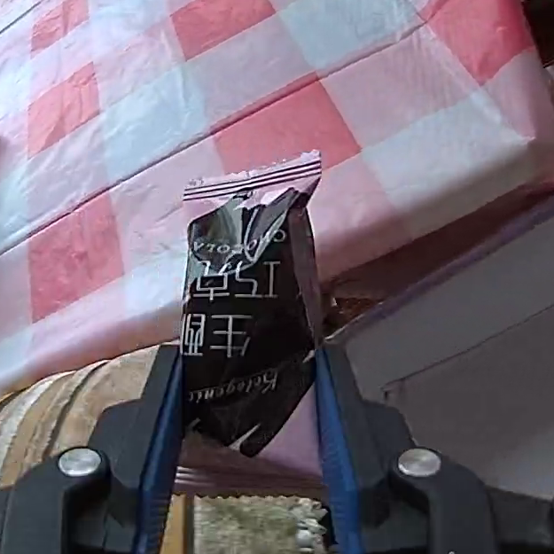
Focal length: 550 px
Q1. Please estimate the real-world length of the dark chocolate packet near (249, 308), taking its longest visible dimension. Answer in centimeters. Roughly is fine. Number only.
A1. 7

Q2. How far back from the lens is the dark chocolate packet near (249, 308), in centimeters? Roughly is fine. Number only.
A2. 12

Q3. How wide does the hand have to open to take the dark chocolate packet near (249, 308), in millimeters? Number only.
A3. 31

